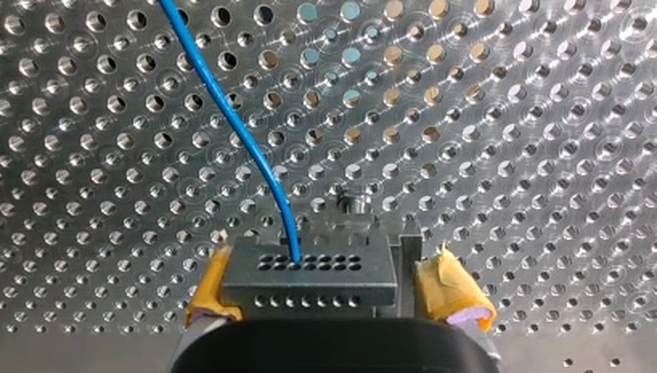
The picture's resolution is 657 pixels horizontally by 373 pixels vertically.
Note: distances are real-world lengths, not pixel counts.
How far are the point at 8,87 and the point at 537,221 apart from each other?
0.950 ft

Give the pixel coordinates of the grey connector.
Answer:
(307, 275)

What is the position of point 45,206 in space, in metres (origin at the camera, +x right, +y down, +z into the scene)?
(-0.164, 0.012, 0.282)

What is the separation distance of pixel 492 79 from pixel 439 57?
1.13 inches

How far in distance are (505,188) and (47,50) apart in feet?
0.803

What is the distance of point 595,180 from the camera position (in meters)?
0.259

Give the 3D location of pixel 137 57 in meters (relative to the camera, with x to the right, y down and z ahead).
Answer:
(-0.094, -0.063, 0.239)

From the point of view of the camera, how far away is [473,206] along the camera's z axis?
0.881 feet

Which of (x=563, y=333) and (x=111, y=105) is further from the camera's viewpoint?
(x=563, y=333)

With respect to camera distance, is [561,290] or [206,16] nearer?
[206,16]

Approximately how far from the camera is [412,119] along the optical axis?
24.8cm

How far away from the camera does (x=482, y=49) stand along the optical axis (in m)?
0.231

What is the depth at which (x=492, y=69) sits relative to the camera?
23.5 centimetres

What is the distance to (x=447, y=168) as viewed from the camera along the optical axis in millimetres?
259

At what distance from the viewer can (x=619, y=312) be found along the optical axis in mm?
300

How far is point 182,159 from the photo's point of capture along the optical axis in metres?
0.263

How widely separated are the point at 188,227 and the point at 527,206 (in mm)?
192

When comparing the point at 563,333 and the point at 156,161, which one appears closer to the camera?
the point at 156,161
